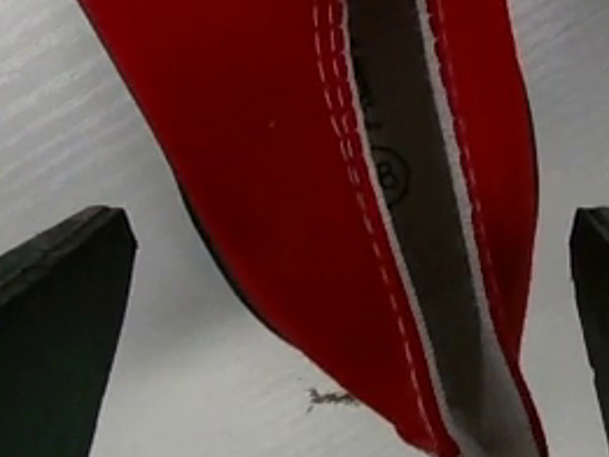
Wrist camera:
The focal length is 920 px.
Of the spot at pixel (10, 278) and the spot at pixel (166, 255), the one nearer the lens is the spot at pixel (10, 278).
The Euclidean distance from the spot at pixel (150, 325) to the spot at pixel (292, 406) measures 3.7 cm.
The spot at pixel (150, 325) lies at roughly 20.2 cm from the camera.
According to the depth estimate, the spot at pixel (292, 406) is 21.2 cm from the camera.
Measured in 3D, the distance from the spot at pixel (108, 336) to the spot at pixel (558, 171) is 10.1 cm.
